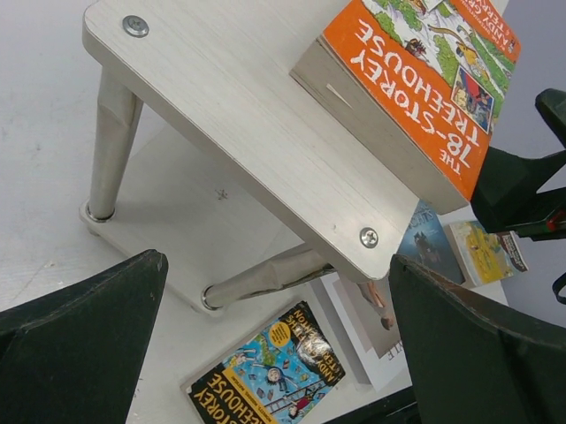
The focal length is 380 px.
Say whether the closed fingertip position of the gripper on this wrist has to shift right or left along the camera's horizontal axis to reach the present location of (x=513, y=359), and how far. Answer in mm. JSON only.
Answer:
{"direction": "right", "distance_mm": 43}

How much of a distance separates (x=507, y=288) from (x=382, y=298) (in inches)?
17.20

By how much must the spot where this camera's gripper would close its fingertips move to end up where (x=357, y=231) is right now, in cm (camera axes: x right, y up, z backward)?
(4.4, 0.8, -6.0)

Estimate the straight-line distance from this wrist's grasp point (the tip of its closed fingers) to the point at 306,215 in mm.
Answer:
52

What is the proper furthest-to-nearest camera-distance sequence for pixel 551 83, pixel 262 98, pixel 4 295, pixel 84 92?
pixel 551 83
pixel 84 92
pixel 4 295
pixel 262 98

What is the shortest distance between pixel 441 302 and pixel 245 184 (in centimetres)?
12.3

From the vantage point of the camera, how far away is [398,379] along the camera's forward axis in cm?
60.7

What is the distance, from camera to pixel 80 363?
0.09 meters

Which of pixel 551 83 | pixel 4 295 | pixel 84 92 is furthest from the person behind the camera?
pixel 551 83

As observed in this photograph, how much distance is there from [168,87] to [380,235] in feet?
0.44

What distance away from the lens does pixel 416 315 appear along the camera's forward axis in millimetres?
115

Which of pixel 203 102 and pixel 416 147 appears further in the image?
pixel 416 147

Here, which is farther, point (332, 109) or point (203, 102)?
point (332, 109)

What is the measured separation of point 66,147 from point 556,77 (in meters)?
0.87

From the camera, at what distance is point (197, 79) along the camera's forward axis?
0.19 metres

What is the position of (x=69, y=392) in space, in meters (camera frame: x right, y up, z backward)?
(-0.048, -0.041, -0.086)

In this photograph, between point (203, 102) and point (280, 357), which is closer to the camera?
point (203, 102)

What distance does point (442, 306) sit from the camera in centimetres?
9.6

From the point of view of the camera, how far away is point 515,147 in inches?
32.21

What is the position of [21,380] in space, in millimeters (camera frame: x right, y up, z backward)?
(-49, -32, -71)

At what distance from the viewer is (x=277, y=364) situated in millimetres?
505

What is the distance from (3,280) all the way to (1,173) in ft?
0.41

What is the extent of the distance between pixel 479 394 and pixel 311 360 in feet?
1.59

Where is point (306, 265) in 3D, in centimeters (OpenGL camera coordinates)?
(1.6, -3.6, -25.9)

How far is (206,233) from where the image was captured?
1.545 ft

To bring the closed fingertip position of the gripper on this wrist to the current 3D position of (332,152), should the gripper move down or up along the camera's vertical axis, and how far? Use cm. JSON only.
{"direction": "up", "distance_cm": 5.3}

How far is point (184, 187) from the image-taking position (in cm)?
47.5
